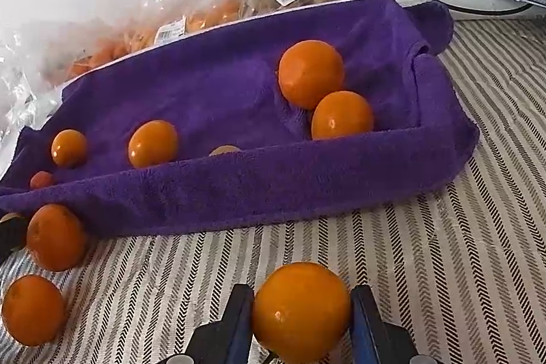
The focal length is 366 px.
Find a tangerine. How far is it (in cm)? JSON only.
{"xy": [301, 312], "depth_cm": 10.4}
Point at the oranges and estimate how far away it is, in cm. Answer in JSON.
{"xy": [310, 73], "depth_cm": 19.9}
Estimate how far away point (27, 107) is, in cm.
33.2
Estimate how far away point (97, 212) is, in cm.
18.7
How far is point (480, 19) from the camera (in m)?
0.292
